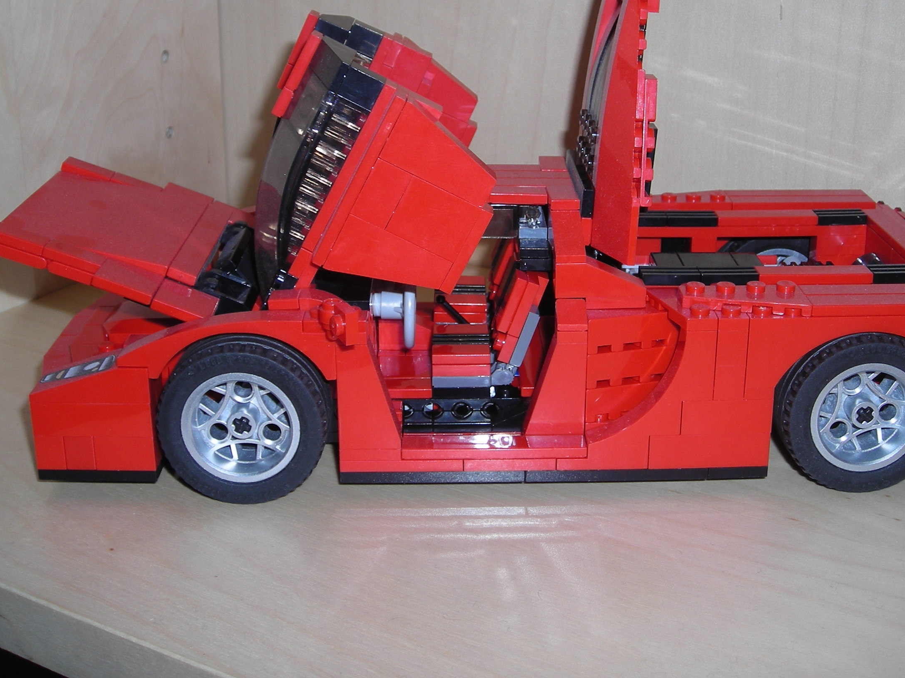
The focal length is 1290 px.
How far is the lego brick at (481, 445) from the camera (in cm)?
33.8
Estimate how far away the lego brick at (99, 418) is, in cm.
33.5
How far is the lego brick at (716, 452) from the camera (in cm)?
33.8
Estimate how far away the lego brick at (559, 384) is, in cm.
34.2
